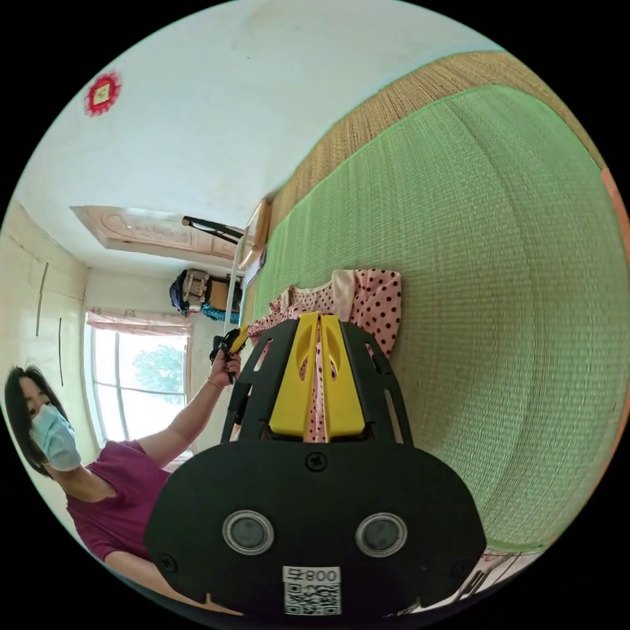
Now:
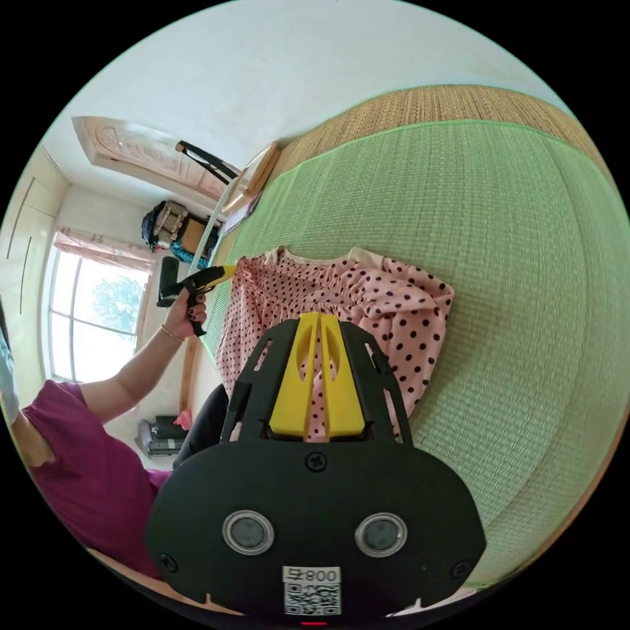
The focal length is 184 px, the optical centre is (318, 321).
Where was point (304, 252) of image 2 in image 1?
[308, 284]
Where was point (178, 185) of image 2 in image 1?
[193, 253]
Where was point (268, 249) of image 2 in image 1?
[283, 290]
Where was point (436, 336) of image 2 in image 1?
[395, 309]
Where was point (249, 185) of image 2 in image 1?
[255, 241]
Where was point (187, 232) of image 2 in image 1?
[213, 293]
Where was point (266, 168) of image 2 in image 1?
[263, 223]
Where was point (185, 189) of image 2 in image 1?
[200, 256]
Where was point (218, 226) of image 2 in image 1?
[239, 281]
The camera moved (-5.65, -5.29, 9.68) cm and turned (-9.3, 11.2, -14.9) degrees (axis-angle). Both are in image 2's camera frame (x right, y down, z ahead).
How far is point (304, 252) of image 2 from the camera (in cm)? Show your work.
Same point in image 1: (308, 284)
Lens distortion: small
With the camera's turn undone = (308, 284) rotated by (9.3, -11.2, 14.9) degrees = (285, 244)
Shift in x = 285 - 304 = -19 px
Pixels from centre = 285 - 318 = -33 px
Depth = (focal length * move right - pixels from centre * move ahead) / shift = (184 * (-5.65) - (-33) * 9.68) / (-19) = (-1039.6 - (-319.44)) / (-19) = -720.16 / (-19) = 37.9 cm
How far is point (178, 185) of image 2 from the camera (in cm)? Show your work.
Same point in image 1: (193, 253)
Lens distortion: too large to triangulate
Depth by eye ~ 135.7 cm
